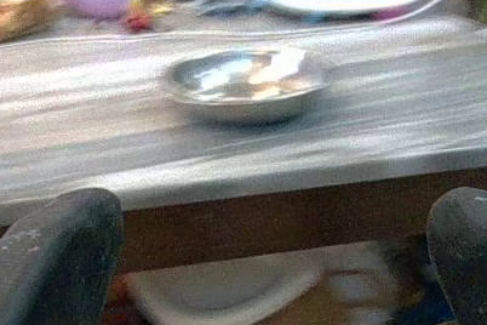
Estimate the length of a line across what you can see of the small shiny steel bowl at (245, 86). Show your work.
True span ≈ 12.2 cm
Endpoints: (170, 89), (327, 84)
Apparent span = √((327 - 170)² + (89 - 84)²) = 157 px
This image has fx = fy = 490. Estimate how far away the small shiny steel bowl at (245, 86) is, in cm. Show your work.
Distance from the camera = focal length × true span / apparent span = 490 × 12.2 / 157 = 38.1 cm
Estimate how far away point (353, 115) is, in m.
0.38
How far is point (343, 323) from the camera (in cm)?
81.1
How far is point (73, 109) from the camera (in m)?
0.42
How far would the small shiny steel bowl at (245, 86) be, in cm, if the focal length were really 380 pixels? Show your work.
Distance from the camera = focal length × true span / apparent span = 380 × 12.2 / 157 = 29.5 cm
